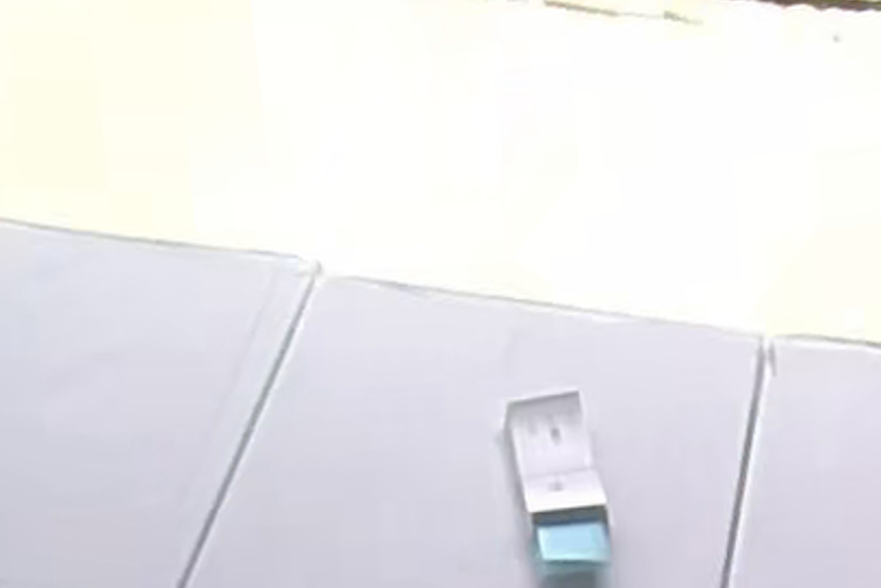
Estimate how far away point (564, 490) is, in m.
0.912
